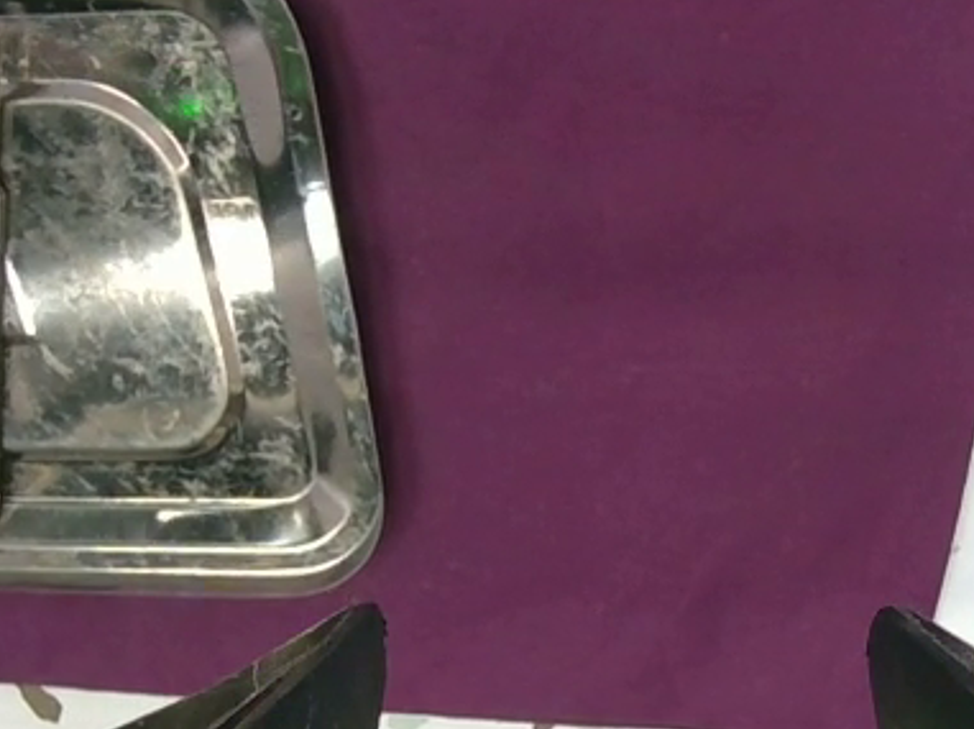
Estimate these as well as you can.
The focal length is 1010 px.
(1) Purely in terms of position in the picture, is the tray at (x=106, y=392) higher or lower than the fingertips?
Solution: higher
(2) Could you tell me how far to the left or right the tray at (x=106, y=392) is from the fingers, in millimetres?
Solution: 133 millimetres to the left
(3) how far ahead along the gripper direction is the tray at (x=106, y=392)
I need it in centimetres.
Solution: ~10.2 centimetres
